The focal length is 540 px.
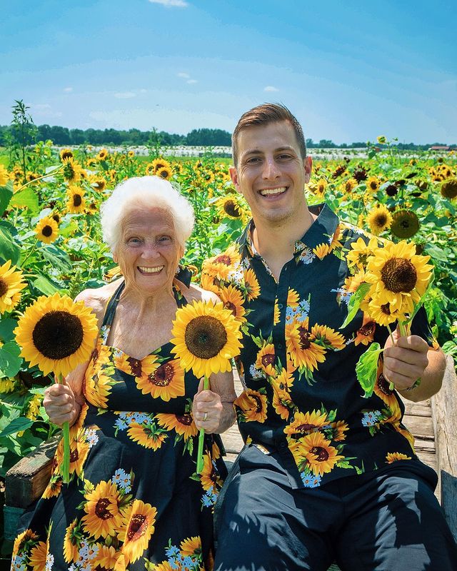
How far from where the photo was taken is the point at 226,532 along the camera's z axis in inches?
63.5

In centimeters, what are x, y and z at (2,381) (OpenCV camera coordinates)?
(-107, 45, 255)

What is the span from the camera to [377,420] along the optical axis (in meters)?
1.80

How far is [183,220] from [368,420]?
0.98 metres

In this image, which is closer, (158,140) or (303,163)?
(303,163)

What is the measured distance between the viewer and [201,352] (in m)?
1.45

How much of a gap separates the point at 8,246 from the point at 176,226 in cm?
60

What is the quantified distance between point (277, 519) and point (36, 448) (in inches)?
38.8

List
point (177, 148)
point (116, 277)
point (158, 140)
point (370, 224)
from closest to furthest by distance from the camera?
point (116, 277) → point (370, 224) → point (158, 140) → point (177, 148)

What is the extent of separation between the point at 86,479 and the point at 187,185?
173 inches

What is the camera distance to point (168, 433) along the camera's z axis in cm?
188

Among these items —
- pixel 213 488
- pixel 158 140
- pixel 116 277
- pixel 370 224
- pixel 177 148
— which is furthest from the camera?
pixel 177 148

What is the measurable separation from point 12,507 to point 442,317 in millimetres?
3408

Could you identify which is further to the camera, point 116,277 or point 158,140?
point 158,140

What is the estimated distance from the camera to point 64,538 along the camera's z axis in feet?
5.54

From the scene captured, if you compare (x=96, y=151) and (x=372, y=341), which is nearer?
(x=372, y=341)

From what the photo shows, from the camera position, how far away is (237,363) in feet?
6.68

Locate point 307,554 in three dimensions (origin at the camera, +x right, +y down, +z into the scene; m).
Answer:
(0.23, 0.79, 1.58)

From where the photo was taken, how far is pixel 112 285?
2182mm

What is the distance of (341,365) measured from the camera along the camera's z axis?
185cm

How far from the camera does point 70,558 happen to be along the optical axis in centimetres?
164

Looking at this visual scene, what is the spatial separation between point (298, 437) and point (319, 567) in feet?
1.27

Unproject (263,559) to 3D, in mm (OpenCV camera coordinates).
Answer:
(99, 766, 1508)
